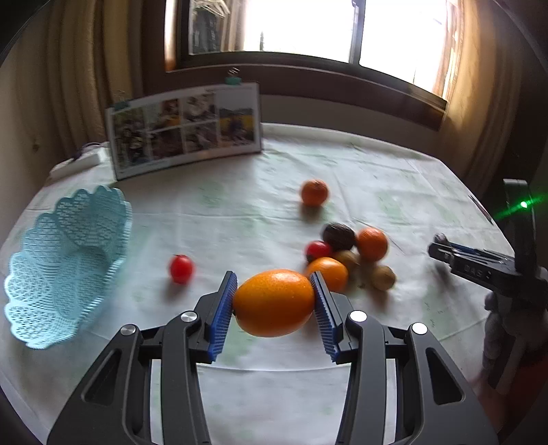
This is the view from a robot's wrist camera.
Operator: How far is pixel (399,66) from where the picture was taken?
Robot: 24.0in
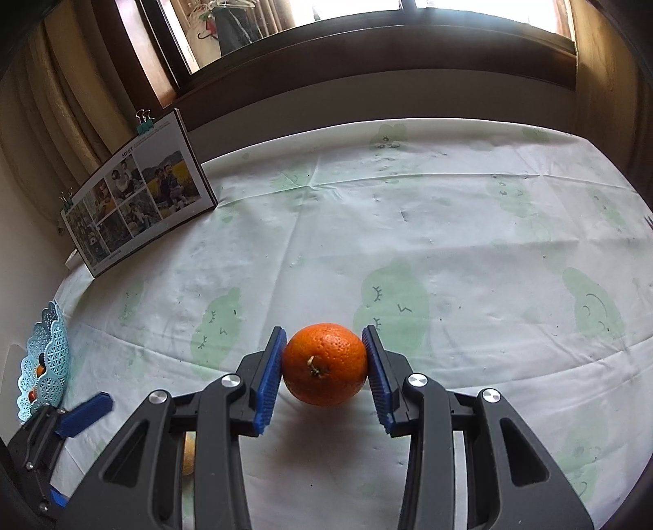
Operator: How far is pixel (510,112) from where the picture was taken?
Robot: 15.0in
